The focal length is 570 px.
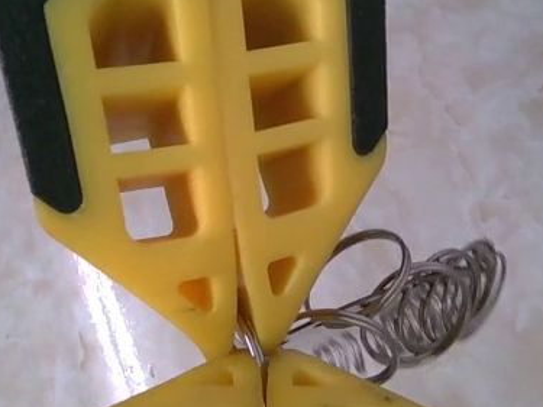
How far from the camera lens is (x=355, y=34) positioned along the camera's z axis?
8.2cm

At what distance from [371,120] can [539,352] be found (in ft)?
1.057

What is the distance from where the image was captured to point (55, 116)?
0.071 metres

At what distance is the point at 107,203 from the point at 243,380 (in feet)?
0.101

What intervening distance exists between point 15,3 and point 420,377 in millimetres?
348

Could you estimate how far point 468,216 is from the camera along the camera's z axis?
0.382m

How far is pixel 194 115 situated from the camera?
7.6cm

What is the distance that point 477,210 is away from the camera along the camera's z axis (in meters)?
0.382

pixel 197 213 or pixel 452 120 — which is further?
pixel 452 120

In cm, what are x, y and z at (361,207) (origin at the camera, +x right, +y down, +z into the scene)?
(6.2, 0.3, 39.7)

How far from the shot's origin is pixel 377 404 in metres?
0.074

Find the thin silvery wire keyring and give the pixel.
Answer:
[422, 301]

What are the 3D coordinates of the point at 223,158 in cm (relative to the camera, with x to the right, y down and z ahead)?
(-0.7, -0.6, 8.0)

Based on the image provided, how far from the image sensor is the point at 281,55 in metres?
0.079

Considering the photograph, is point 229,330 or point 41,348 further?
point 41,348

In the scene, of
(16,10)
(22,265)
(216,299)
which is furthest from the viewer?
(22,265)

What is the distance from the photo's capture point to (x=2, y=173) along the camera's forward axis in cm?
46.0

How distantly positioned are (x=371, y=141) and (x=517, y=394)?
1.048 ft
